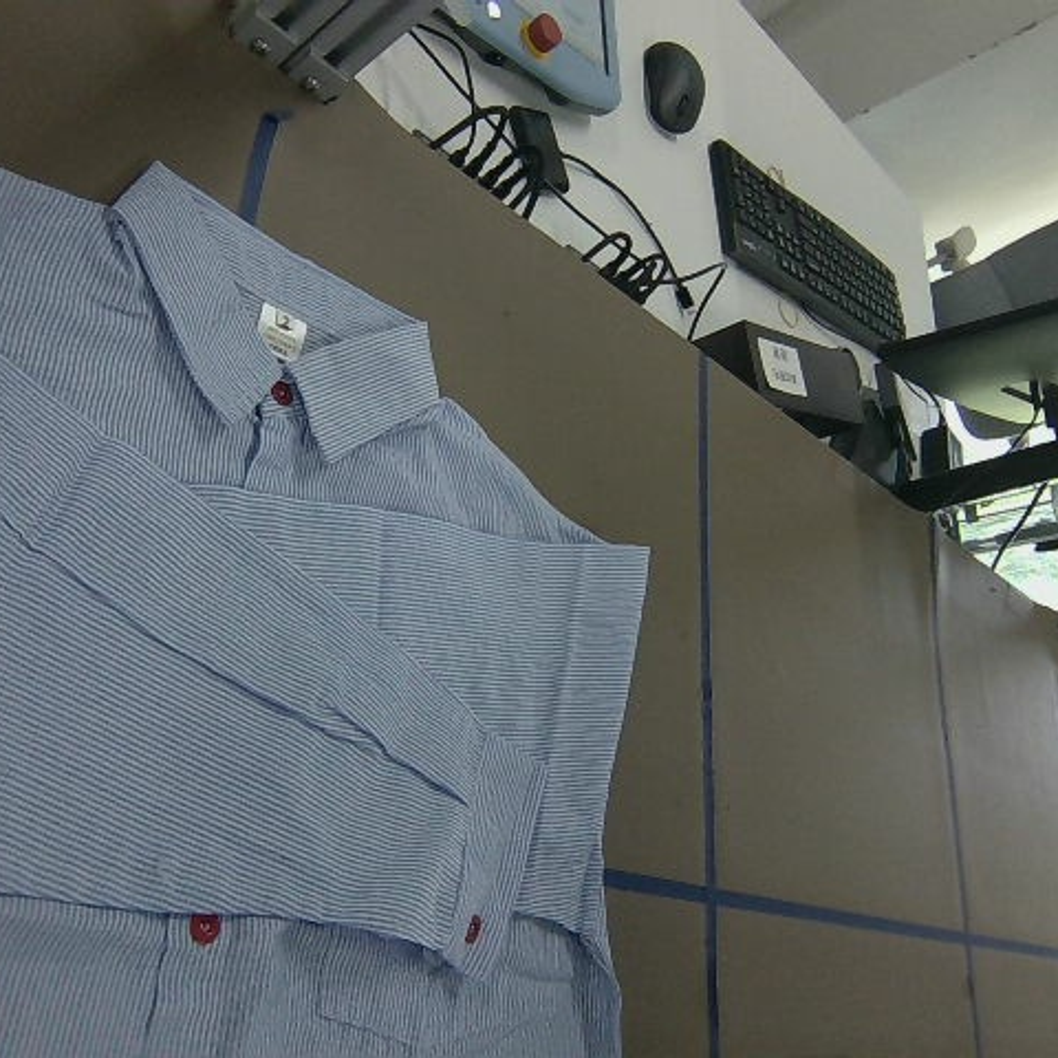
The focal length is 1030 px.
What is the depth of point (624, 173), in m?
0.988
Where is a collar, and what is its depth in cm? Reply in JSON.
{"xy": [364, 375], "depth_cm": 52.0}
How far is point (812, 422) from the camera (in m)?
1.025
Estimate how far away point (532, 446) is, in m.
0.624
